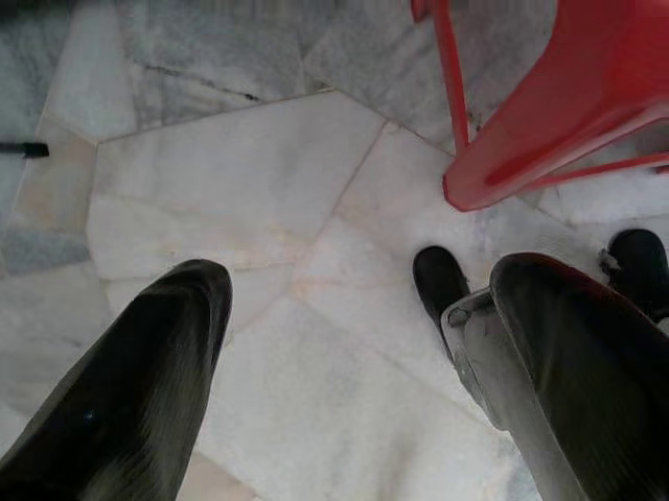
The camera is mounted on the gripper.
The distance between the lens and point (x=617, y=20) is twenty-one centimetres.
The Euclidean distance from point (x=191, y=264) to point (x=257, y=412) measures sixty-six centimetres.
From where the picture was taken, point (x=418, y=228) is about sixty-five centimetres away.
